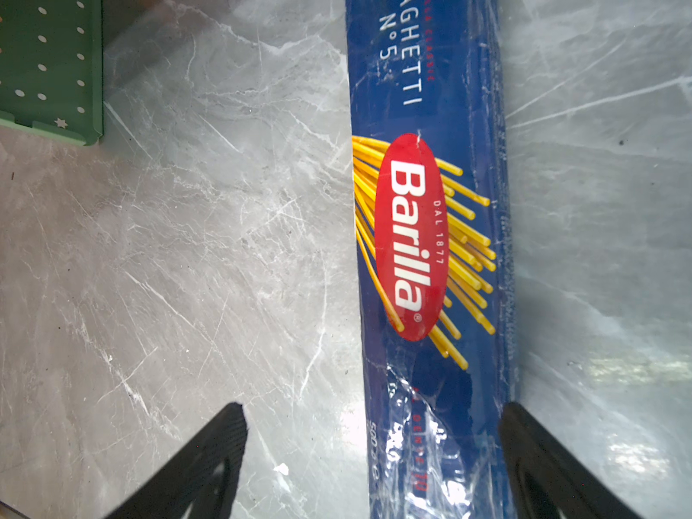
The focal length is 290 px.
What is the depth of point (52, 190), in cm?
39.7
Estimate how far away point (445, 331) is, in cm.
11.9
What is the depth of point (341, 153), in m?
0.19
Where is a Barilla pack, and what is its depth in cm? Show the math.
Position in the image: (425, 74)
Opposite edges: (358, 262), (510, 254)
Apparent size = √((510 - 358)² + (262 - 254)²) = 152 px
True size ≈ 6.7 cm
Depth = focal length × true size / apparent size = 290 × 6.7 / 152 = 12.8 cm
